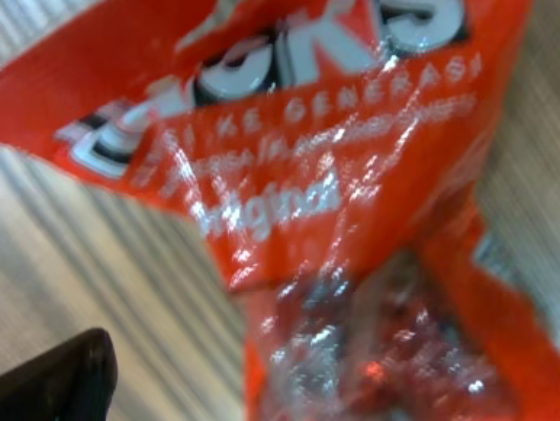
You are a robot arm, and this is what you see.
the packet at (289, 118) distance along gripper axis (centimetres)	1.3
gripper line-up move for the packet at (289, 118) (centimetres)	0.9 to the left and 4.5 up
